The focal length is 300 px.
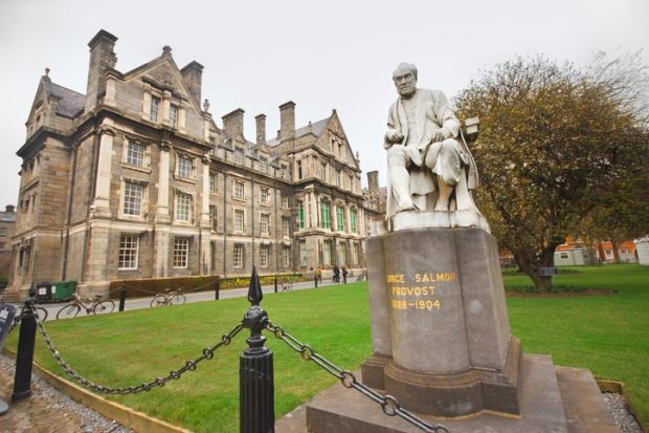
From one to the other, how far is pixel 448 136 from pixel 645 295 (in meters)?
14.1

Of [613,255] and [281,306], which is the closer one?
[281,306]

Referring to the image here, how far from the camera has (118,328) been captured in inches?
344

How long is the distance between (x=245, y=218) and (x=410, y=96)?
27575 millimetres

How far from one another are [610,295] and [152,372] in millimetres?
16091

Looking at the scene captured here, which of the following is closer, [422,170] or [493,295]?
[493,295]

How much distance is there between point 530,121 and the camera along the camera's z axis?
12.3 meters

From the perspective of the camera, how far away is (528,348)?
5.37 m

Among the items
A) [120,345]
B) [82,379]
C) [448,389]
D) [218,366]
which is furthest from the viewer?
[120,345]

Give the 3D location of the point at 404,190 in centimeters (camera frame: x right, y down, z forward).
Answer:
(90, -29, 342)

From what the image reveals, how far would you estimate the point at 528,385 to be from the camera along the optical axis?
320 cm

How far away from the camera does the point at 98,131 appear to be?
1945 cm

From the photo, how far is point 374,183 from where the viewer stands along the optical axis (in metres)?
56.4

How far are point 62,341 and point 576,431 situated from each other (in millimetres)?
9855

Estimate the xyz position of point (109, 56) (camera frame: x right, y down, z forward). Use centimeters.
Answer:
(-1526, -1136, 2158)

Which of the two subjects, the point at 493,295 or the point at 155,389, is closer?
the point at 493,295

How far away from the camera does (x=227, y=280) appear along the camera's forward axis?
25.6 m

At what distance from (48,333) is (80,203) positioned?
15093 mm

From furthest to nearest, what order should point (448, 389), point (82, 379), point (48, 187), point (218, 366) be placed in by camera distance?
point (48, 187) > point (218, 366) > point (82, 379) > point (448, 389)

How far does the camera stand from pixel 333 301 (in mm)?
13328

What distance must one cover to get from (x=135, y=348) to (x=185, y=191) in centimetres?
1857

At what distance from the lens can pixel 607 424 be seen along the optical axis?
2662 mm

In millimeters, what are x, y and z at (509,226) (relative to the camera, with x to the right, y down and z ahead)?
(8118, 460, 13367)
